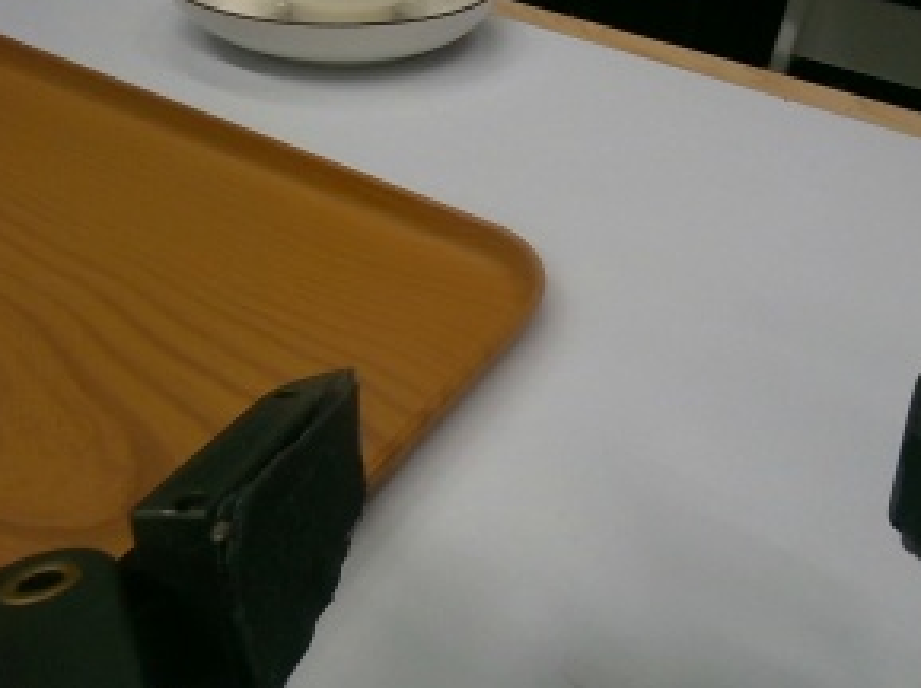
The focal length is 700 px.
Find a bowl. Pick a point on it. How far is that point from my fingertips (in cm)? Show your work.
Where the fingertips would meet: pixel (614, 419), depth: about 11.2 cm
Bowl: pixel (323, 30), depth: about 32.1 cm
Forward = object depth - fingertip depth = 32.1 - 11.2 = 20.9 cm
Right of the fingertips: about -11.9 cm
Down from the fingertips: about -16.9 cm
Distance = sqrt(forward^2 + right^2 + down^2) = sqrt(20.9^2 + (-11.9)^2 + (-16.9)^2) = 29.4 cm
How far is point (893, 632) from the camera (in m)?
0.163
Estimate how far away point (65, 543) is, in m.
0.157
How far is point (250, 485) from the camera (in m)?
0.066
